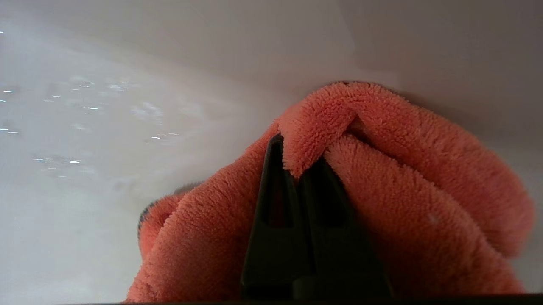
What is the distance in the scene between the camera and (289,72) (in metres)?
0.117

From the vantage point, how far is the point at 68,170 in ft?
0.483

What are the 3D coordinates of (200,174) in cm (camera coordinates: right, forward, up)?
(-3.7, 13.7, -1.0)

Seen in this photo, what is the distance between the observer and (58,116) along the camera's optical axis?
0.143m

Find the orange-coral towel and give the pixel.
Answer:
(407,169)

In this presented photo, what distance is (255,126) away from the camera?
0.416ft

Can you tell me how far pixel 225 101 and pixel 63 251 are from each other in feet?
0.431

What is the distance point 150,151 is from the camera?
0.460ft

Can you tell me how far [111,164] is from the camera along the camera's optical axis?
0.144 meters

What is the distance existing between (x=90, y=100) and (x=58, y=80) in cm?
2.0

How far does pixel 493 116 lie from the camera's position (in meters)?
0.104

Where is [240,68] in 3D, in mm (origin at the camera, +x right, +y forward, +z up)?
(-14, 120, 37)

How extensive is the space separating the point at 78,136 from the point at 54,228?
0.057 metres

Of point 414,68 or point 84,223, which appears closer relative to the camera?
point 414,68

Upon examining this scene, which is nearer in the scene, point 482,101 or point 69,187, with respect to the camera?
point 482,101

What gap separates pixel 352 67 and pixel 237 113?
5.5cm

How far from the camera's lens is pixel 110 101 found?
13.8 centimetres
